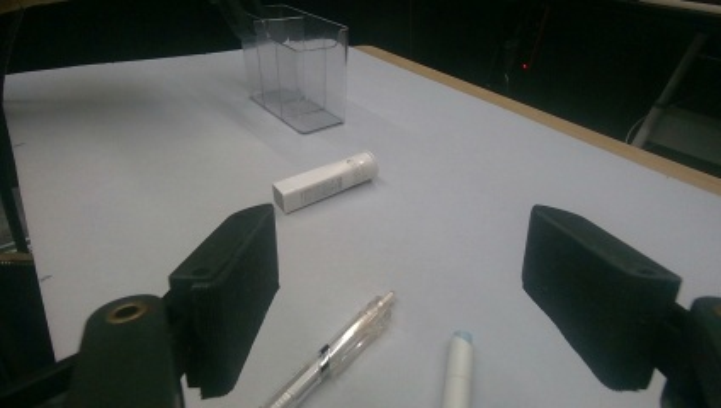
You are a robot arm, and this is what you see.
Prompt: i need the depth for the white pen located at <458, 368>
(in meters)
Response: Approximately 0.181 meters.

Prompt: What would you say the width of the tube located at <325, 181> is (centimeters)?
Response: The tube located at <325, 181>: about 2.5 centimeters.

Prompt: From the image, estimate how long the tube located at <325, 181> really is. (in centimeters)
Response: close to 9.2 centimeters

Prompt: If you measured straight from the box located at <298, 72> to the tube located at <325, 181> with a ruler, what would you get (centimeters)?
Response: That's roughly 13.1 centimeters.

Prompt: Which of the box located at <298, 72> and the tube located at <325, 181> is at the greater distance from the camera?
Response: The box is farther.

